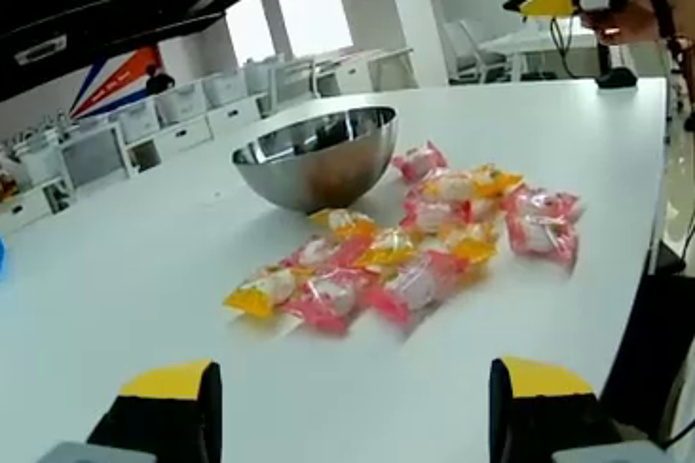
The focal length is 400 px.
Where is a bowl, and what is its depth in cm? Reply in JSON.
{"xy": [310, 166], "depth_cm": 37.8}
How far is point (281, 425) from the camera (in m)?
0.19
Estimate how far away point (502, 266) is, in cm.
27.8
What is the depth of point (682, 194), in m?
1.52
